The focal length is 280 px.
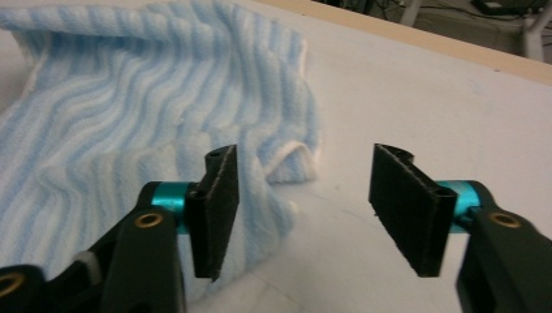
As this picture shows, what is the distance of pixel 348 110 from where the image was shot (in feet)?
0.733

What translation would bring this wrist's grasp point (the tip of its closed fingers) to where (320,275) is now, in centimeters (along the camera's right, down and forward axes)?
(1.5, 5.6, 3.5)

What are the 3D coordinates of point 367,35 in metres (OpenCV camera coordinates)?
(0.095, -0.124, 0.291)

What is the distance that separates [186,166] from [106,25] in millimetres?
151

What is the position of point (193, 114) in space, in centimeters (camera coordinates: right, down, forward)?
(-6.2, -3.2, 21.3)

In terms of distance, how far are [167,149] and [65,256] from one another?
0.257ft

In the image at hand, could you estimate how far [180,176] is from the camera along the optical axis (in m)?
0.166

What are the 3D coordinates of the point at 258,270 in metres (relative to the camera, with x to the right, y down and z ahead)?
(-0.009, 0.060, 0.149)

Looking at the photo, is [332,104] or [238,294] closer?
[238,294]

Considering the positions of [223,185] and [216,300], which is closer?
[223,185]

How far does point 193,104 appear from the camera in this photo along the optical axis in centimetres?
22.1

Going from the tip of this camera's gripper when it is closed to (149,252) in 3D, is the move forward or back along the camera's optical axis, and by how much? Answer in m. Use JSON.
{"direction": "back", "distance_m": 0.056}

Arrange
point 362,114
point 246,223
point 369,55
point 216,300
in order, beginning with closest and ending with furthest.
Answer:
point 216,300, point 246,223, point 362,114, point 369,55

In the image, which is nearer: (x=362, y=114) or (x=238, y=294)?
(x=238, y=294)

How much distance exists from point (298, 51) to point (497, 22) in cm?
191.5

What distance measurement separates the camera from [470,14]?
64.22 inches

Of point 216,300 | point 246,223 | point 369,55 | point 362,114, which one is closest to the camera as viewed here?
point 216,300

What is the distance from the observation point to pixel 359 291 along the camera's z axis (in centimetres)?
14.2

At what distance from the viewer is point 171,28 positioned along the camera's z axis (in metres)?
0.239

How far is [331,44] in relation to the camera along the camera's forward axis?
281mm

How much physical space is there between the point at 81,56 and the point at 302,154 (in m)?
0.213

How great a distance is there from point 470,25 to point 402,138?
5.965ft

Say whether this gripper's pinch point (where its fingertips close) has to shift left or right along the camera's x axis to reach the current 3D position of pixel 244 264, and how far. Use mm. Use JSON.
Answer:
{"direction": "left", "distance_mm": 26}

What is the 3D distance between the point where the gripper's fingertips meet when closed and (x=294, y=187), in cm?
6.9

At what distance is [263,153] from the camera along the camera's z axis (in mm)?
181

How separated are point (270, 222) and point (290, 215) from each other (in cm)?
1.3

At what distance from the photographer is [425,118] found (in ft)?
0.713
